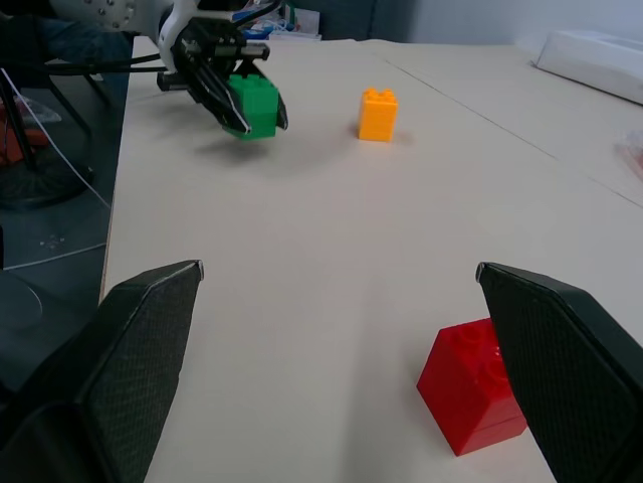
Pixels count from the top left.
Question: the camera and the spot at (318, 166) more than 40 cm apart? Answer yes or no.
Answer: no

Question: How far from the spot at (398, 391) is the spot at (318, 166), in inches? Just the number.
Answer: 8.1

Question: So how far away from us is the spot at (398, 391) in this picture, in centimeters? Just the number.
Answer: 16.6

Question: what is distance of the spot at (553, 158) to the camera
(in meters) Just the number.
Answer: 0.385

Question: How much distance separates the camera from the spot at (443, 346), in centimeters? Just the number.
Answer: 14.4

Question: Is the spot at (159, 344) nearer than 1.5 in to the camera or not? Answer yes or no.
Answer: no

